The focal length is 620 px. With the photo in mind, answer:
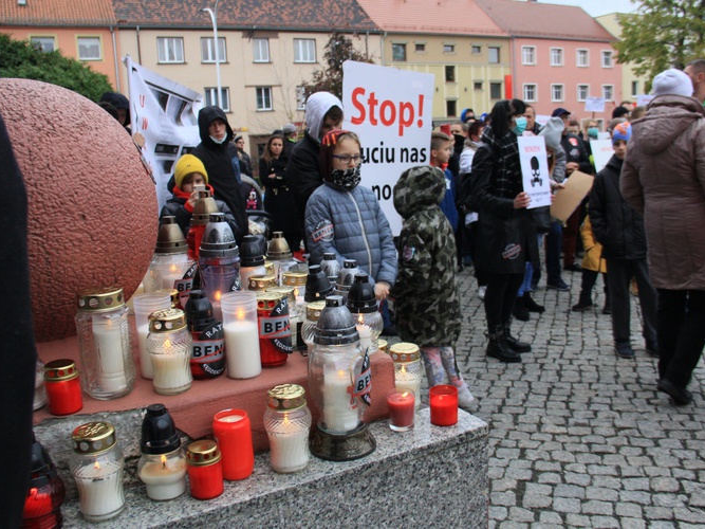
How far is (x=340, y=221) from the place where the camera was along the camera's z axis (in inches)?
151

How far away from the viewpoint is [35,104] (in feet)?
6.35

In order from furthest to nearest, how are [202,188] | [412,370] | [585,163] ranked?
1. [585,163]
2. [202,188]
3. [412,370]

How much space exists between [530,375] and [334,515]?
3.53m

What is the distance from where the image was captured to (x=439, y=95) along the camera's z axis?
168 feet

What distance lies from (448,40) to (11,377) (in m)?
54.2

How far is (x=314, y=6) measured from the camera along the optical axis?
45.0 m

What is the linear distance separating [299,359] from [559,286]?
21.3 ft

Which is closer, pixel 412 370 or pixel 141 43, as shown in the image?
pixel 412 370

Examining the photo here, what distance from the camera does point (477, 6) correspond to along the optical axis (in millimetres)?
53324

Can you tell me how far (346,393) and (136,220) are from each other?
92 centimetres

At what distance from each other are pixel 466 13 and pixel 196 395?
56.0 metres

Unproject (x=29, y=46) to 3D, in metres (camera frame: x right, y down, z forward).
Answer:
(-15.45, -10.44, 29.95)

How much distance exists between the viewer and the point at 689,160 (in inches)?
156

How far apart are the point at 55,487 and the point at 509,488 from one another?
8.04 feet

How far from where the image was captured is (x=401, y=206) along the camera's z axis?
423 centimetres

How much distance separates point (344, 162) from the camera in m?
3.72

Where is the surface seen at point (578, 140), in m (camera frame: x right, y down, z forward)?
(3.50, -1.92, 9.46)

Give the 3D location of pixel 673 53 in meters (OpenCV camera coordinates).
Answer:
(19.90, -13.06, 37.73)

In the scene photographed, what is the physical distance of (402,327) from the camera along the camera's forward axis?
427 centimetres

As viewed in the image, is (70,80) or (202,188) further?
(70,80)

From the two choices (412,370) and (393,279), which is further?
(393,279)

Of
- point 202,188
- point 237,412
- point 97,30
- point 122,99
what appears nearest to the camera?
point 237,412
